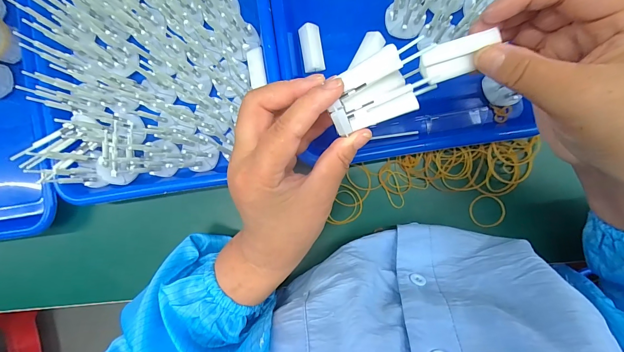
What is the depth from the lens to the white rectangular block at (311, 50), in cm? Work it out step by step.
Edges: (307, 22), (315, 72)
True span across the view ~ 5.2 cm
Apparent span = sqrt((315 - 307)**2 + (72 - 22)**2) = 51 px
Focal length ~ 310 px
Depth = focal length * true span / apparent span = 310 * 5.2 / 51 = 31.6 cm
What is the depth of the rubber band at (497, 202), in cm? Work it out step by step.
Edges: (468, 211), (506, 211)
True span across the view ~ 3.8 cm
Apparent span = 506 - 468 = 38 px
Depth = focal length * true span / apparent span = 310 * 3.8 / 38 = 31.0 cm
